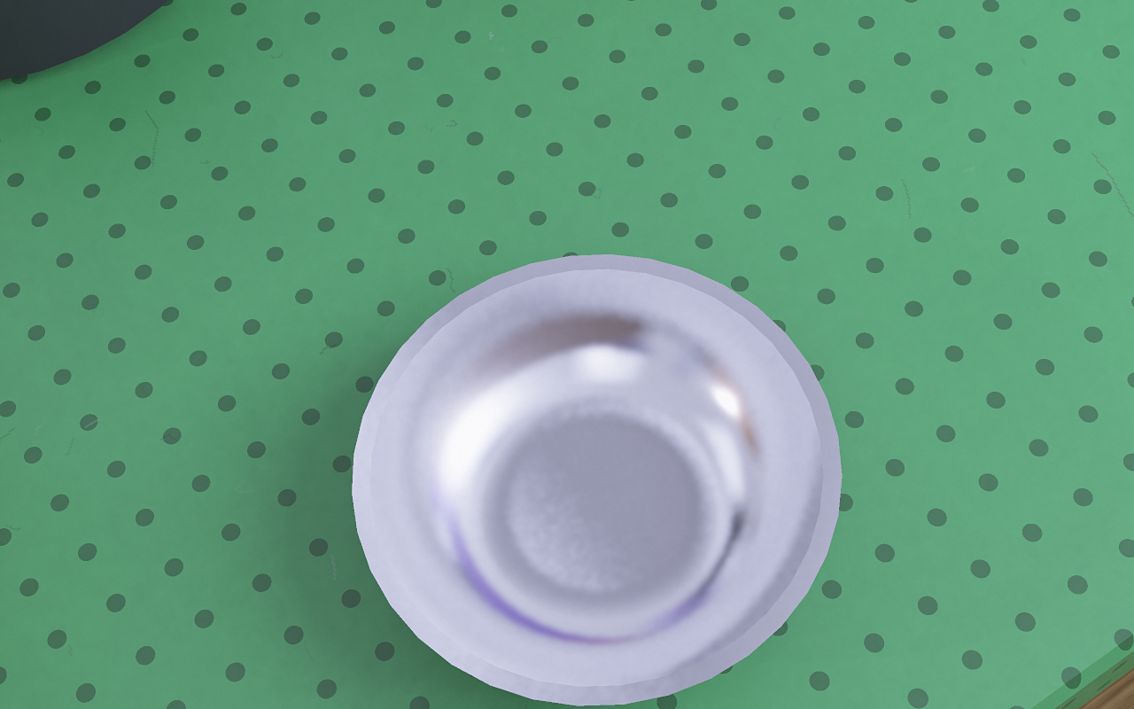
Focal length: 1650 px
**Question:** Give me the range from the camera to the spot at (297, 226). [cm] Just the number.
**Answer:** 32.0

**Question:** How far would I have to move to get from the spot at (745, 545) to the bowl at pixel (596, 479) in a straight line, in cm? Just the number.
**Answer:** 2.9

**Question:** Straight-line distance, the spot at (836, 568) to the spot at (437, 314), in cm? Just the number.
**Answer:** 8.1

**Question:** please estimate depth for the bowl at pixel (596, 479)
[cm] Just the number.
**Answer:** 28.8

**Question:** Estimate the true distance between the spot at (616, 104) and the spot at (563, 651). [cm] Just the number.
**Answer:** 11.6

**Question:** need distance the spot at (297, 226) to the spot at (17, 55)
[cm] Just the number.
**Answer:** 6.9

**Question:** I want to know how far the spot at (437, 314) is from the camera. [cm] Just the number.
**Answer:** 28.4

